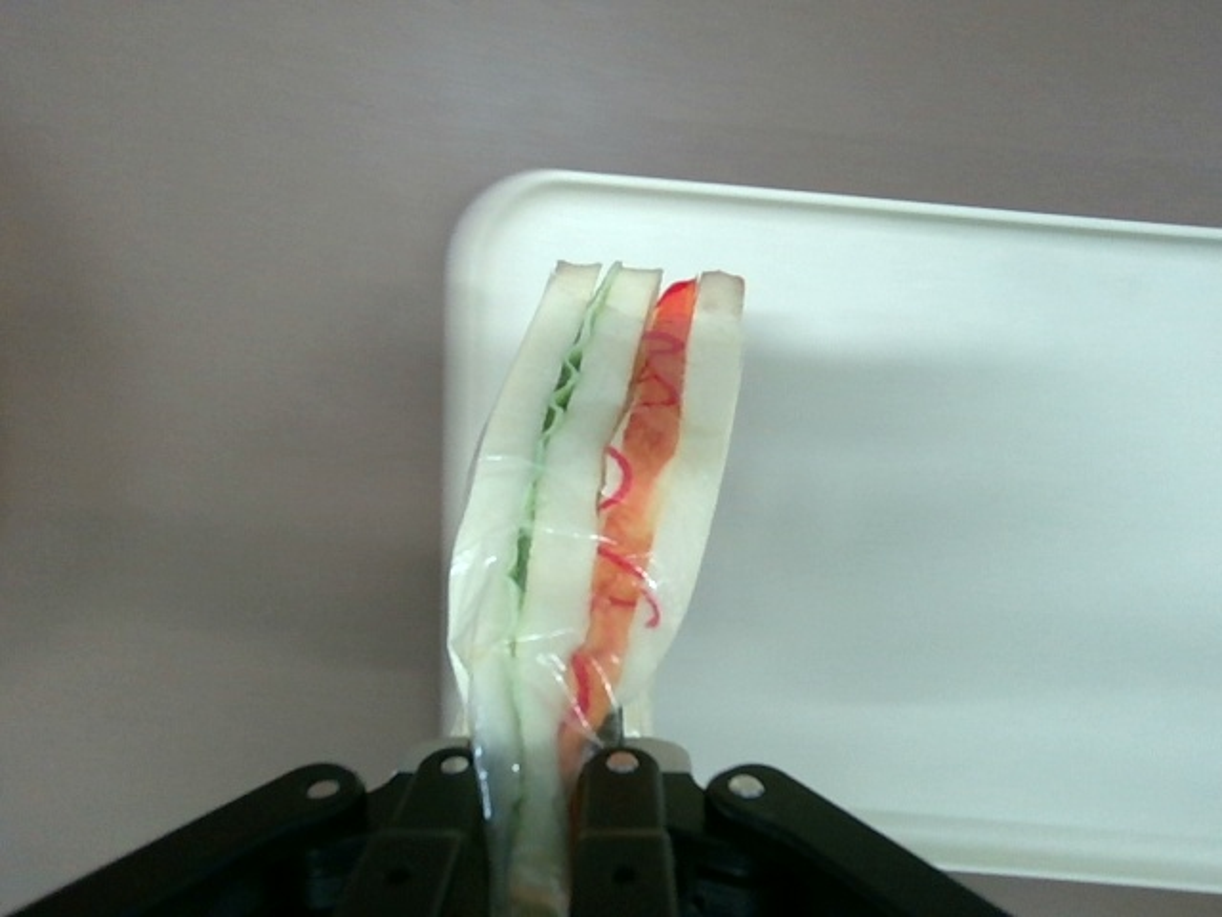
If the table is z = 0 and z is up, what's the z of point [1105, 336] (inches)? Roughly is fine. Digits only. 0
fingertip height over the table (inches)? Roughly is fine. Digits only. 5
